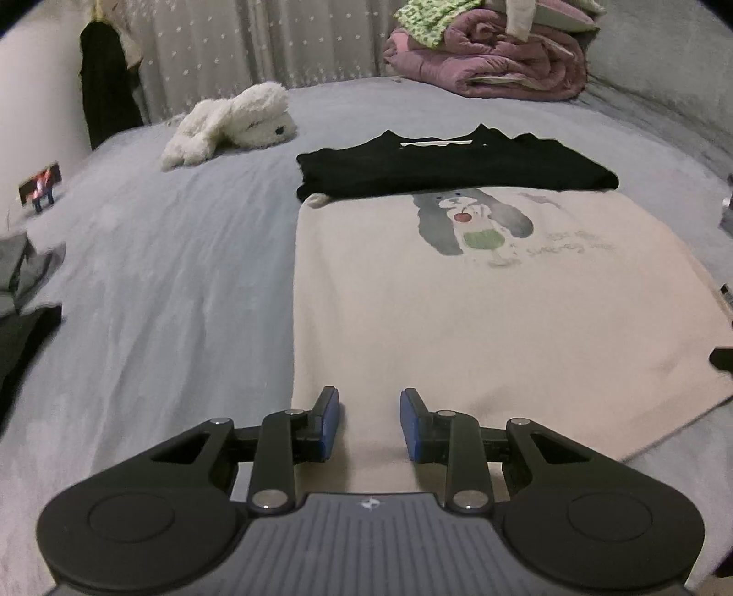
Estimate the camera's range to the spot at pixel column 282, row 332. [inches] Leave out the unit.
8.0
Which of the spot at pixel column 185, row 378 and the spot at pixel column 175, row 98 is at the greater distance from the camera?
spot at pixel column 175, row 98
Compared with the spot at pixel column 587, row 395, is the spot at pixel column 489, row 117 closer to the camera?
Nope
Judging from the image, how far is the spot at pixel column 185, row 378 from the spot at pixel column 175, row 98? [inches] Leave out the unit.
102.2
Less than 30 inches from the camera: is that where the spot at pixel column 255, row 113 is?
Yep
